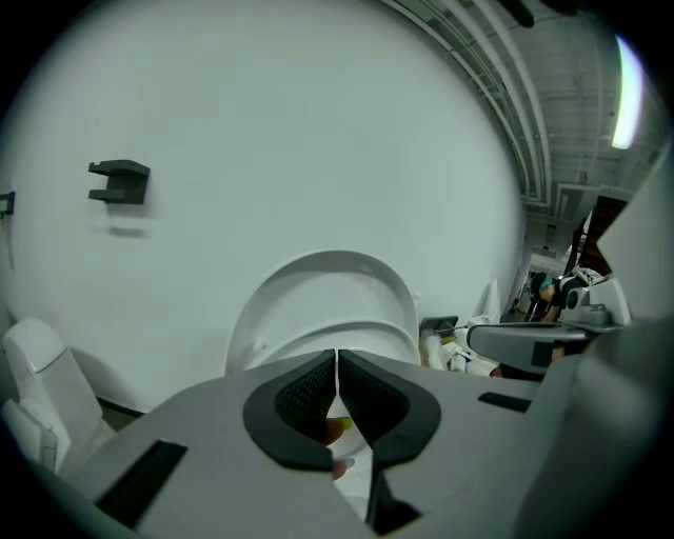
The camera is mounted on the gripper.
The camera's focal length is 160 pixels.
(1) camera to point [467, 312] distance pls
Reply in plain English.
Solution: Point [467, 312] lies at roughly 1087 mm from the camera.
(2) What's the length of the vector from point [467, 312] to point [252, 250]? Reply in plain English.
Solution: In the real scene, point [467, 312] and point [252, 250] are separated by 1542 mm, point to point.
(3) Is point [261, 265] further back in the scene than point [257, 294]? Return a boolean.
Solution: True
(4) What's the depth to point [396, 282]? Reply in plain English.
Solution: In camera coordinates, point [396, 282] has a depth of 282 mm.
(5) between point [298, 311] and point [385, 132] which is further from camera
Reply in plain English.
Solution: Between point [298, 311] and point [385, 132], the one lying at greater depth is point [385, 132].
(6) Are the camera and point [252, 250] more than 600 mm apart? Return a boolean.
Solution: False
(7) how far away is point [385, 132] from point [257, 294]
Reply in plain English.
Solution: The vector from point [257, 294] to point [385, 132] has a length of 646 mm.
(8) What distance separates point [261, 265] from point [298, 311]? Reply in plain English.
Solution: The real-world distance between point [261, 265] and point [298, 311] is approximately 238 mm.
